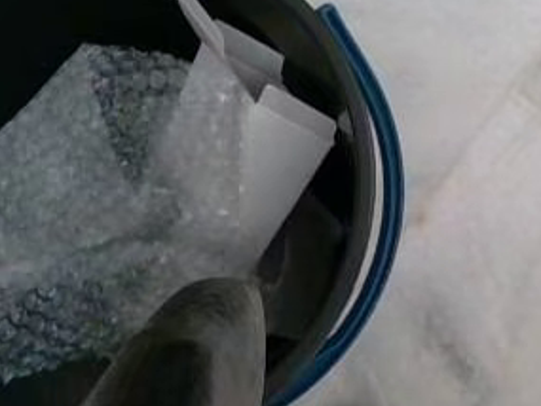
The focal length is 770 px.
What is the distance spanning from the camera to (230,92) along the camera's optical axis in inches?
17.15

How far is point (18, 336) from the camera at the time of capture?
421mm

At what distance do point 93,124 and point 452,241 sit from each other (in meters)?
0.326

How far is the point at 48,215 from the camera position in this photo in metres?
0.432

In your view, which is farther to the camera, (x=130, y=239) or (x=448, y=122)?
(x=448, y=122)

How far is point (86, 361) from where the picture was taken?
17.53 inches

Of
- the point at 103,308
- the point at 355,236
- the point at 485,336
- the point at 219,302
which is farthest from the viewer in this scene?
the point at 485,336

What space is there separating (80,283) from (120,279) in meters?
0.023

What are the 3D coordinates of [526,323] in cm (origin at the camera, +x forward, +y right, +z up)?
(60.9, 21.0, -9.9)

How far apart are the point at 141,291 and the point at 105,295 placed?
0.068 ft

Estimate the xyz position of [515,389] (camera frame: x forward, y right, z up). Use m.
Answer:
(0.602, 0.199, -0.152)

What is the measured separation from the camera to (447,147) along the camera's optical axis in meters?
0.651

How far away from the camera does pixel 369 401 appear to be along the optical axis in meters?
0.616

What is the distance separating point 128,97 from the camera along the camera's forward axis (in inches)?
17.32

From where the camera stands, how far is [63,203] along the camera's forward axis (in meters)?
0.435

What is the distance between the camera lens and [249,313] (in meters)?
0.092

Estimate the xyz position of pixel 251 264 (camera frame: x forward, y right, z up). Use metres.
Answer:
(0.468, -0.011, -0.038)

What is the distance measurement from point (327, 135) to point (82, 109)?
5.32 inches

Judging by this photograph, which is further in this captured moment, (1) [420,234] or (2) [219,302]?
(1) [420,234]

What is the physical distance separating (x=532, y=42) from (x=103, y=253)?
1.370 ft

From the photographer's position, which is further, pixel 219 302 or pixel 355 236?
pixel 355 236

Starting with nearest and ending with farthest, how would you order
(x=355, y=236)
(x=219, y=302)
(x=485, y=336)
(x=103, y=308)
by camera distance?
(x=219, y=302)
(x=355, y=236)
(x=103, y=308)
(x=485, y=336)

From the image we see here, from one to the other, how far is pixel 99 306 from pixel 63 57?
146mm
